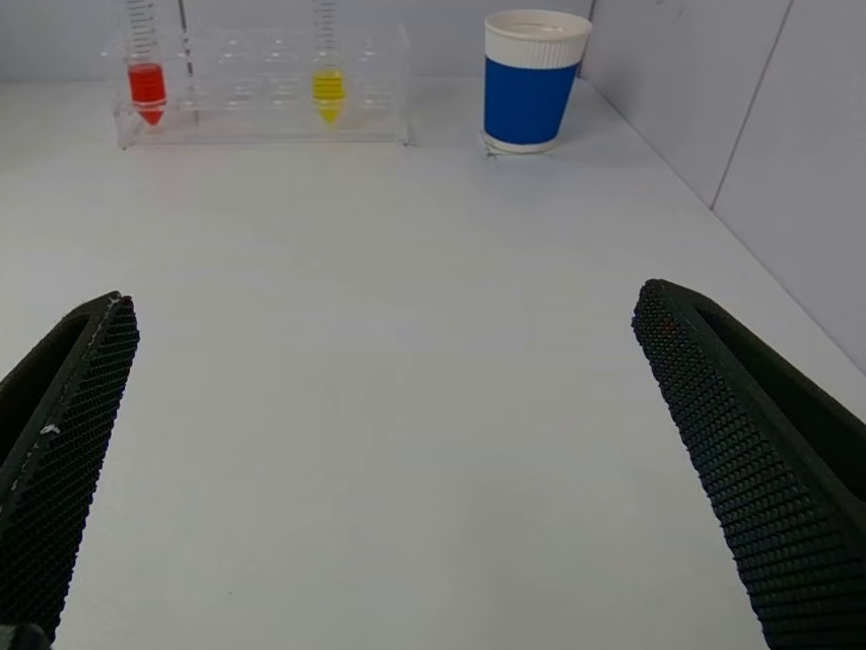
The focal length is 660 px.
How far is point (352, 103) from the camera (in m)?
0.541
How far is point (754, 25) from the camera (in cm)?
39.4
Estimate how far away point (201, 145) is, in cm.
53.3
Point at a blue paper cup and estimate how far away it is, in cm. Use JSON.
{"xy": [535, 40], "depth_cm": 45.5}
